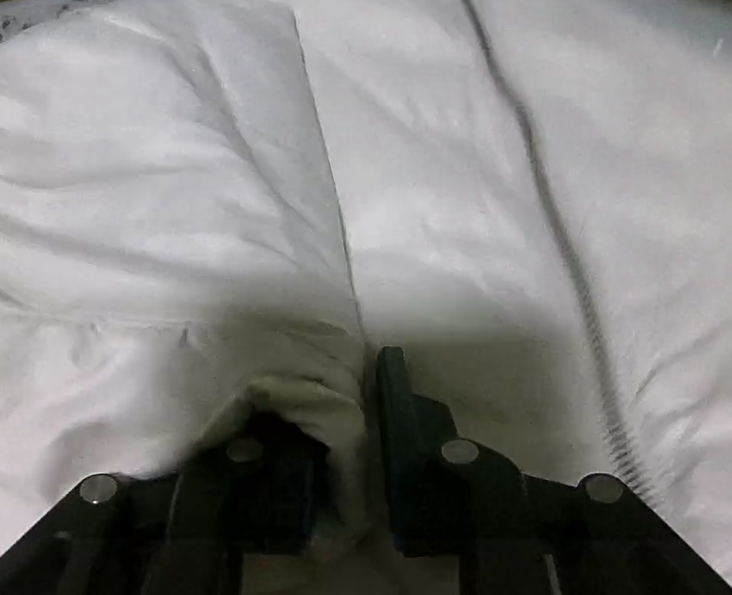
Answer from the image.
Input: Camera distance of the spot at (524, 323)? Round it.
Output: 14 centimeters.
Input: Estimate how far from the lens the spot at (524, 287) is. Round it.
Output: 15 centimeters.
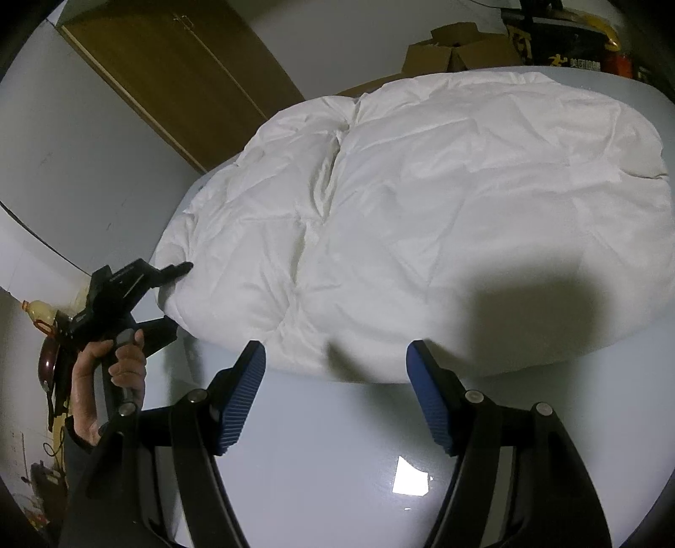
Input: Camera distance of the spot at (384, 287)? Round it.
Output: 13 centimeters.
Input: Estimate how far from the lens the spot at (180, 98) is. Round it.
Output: 65 centimeters.
